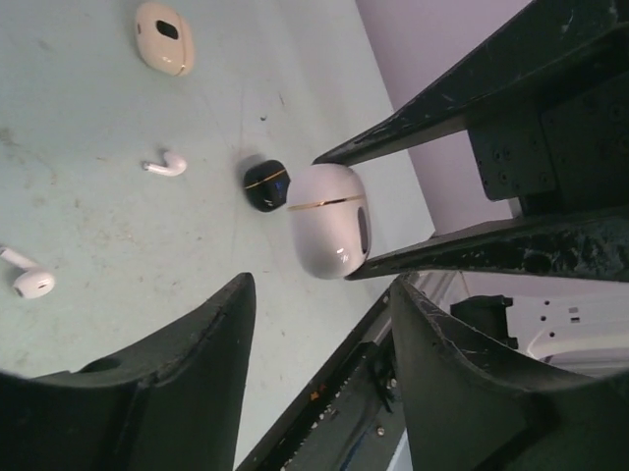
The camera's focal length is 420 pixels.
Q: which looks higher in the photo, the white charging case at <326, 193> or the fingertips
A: the white charging case at <326, 193>
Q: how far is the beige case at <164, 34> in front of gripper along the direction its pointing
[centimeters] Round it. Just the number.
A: 24
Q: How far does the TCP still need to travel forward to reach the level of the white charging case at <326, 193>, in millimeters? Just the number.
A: 25
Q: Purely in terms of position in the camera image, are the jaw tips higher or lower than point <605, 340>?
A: higher
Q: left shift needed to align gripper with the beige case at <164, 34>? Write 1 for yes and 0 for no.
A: 1
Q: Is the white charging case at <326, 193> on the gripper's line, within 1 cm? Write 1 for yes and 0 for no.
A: 0
